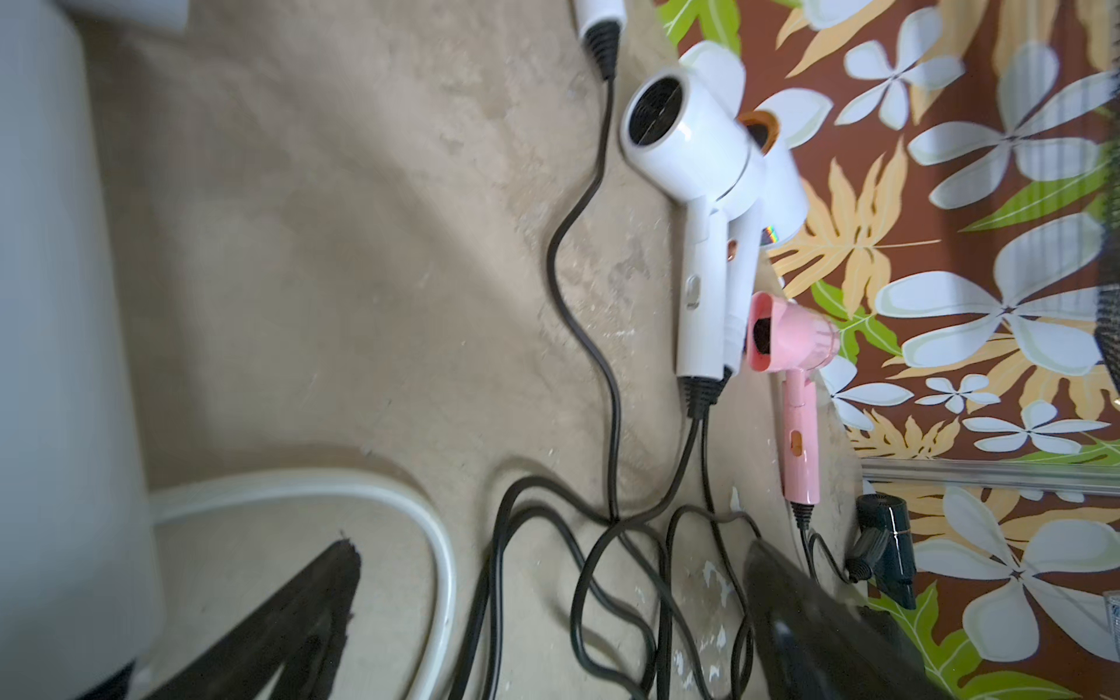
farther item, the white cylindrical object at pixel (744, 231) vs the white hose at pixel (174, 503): The white cylindrical object
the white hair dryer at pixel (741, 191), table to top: 3 inches
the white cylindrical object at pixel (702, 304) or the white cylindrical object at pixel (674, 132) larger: The white cylindrical object at pixel (702, 304)
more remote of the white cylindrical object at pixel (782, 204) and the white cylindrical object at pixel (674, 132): The white cylindrical object at pixel (782, 204)
